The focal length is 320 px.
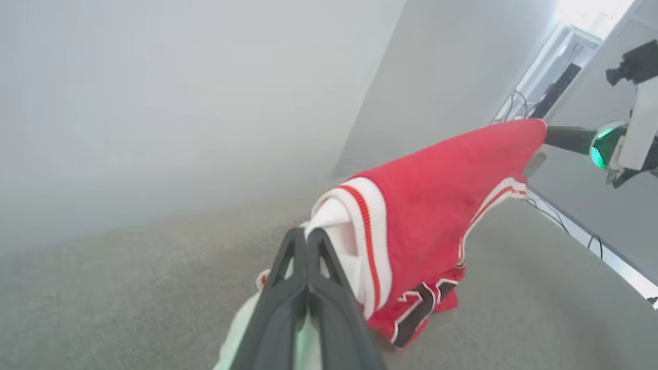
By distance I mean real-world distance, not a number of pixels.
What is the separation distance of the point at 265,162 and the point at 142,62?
9.98 inches

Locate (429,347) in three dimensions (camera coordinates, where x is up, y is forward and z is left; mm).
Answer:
(-142, 282, -88)

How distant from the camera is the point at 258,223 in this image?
1.116 ft

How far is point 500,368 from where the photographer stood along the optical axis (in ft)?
0.95

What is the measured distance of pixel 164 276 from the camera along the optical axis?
26.0 cm

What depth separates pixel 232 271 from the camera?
0.926 feet

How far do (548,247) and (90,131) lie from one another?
24.55 inches

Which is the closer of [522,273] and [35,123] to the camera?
[35,123]

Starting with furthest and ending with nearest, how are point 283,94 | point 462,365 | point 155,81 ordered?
1. point 283,94
2. point 155,81
3. point 462,365

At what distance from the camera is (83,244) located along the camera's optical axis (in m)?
0.26

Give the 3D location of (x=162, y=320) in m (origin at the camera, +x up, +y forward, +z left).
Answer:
(-0.102, 0.231, 0.125)

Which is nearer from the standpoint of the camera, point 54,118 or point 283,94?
point 54,118

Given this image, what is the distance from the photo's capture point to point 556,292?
0.40 m

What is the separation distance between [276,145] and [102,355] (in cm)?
39.3

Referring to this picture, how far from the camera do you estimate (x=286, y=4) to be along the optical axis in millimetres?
404

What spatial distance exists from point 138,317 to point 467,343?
282 mm

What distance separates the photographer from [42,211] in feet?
1.16

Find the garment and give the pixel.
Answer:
(434, 187)
